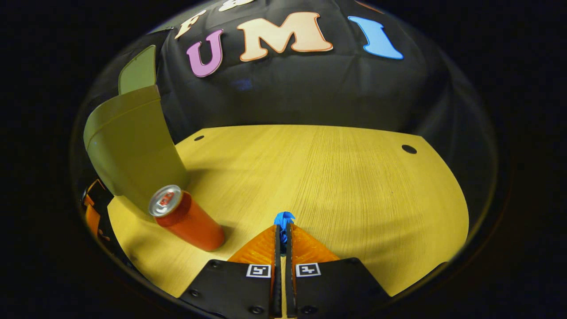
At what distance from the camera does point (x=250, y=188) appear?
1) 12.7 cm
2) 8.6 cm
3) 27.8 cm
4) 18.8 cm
3) 27.8 cm
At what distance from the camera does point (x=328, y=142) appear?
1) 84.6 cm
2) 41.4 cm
2) 41.4 cm
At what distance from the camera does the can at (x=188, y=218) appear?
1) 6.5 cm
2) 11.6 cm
2) 11.6 cm
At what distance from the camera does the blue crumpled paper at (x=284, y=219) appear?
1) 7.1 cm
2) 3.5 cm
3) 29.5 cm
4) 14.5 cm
4) 14.5 cm
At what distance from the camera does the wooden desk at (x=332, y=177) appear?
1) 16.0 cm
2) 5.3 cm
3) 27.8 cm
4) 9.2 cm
3) 27.8 cm
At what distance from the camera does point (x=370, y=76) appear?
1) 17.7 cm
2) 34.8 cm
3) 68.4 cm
2) 34.8 cm
